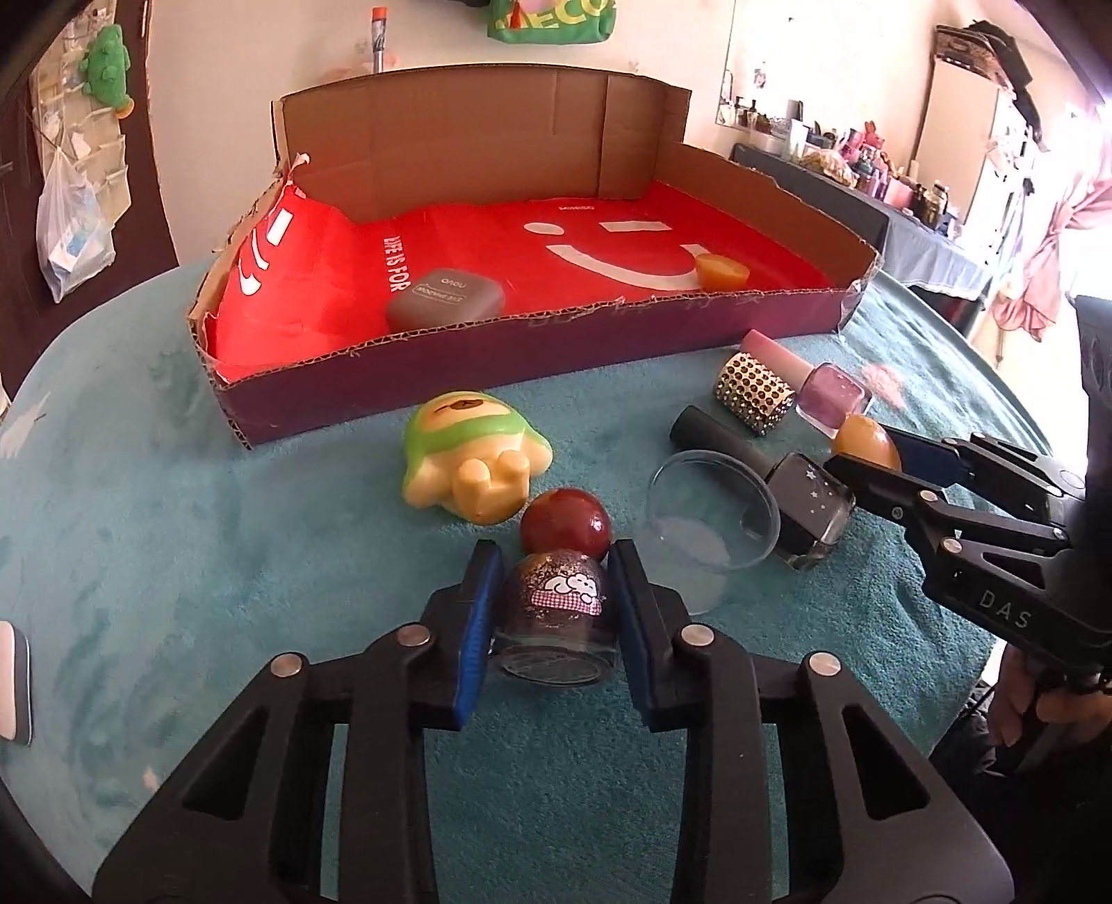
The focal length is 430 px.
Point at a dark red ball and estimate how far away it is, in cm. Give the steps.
Position in the image: (561, 519)
Edge pixels: (522, 518), (610, 526)
Apparent size = √((610 − 522)² + (526 − 518)²) = 88 px
Actual size ≈ 2.5 cm
Depth = focal length × actual size / apparent size = 430 × 2.5 / 88 = 12.2 cm
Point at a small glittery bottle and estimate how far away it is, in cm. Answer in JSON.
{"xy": [828, 393], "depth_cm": 17.8}
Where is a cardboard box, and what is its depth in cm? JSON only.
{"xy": [395, 142], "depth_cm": 27.4}
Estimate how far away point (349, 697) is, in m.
0.062
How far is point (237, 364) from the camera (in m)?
0.132
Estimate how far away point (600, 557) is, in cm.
11.5
